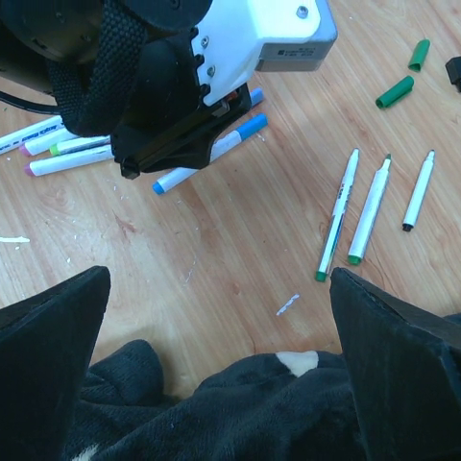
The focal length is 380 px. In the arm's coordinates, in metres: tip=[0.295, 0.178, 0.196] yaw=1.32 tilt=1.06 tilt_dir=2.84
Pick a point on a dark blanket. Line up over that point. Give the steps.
Dark blanket: at (247, 403)
Going straight down, the gripper lands at: (207, 289)
Error right in the picture ≈ 0.026 m
Error up in the picture ≈ -0.078 m
Picture right, in the arm's axes = (cos(yaw), sin(yaw)) = (cos(1.32), sin(1.32)) = (0.248, 0.969)
Picture up, in the arm's axes = (-sin(yaw), cos(yaw)) = (-0.969, 0.248)
Move = error right × picture right + error up × picture up = 0.026 × (0.248, 0.969) + (-0.078) × (-0.969, 0.248) = (0.082, 0.006) m
New position = tip + move = (0.295, 0.178) + (0.082, 0.006) = (0.377, 0.184) m
Length of the move = √(0.082² + 0.006²) = 0.082 m
Lined up before the move (within 0.02 m)? 0.082 ≥ 0.02, so no
